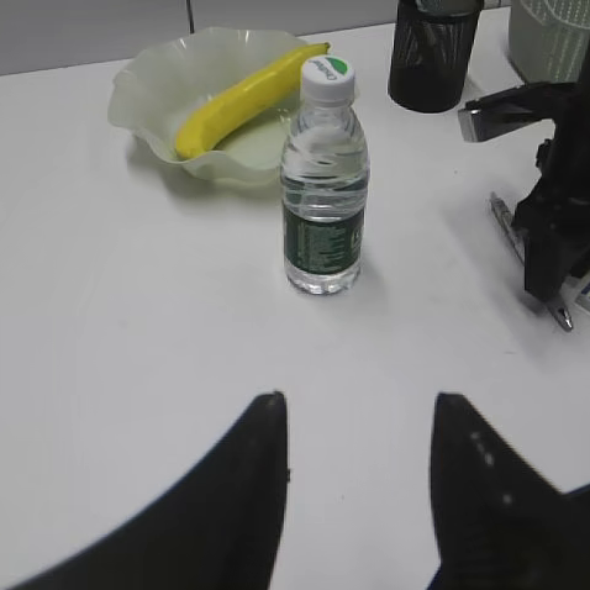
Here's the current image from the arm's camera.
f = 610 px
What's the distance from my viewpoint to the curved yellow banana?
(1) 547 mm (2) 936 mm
1
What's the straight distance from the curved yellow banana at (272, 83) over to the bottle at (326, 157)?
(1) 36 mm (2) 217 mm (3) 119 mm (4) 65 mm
2
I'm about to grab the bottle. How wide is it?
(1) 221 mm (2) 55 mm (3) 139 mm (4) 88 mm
2
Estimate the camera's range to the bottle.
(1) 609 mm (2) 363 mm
2
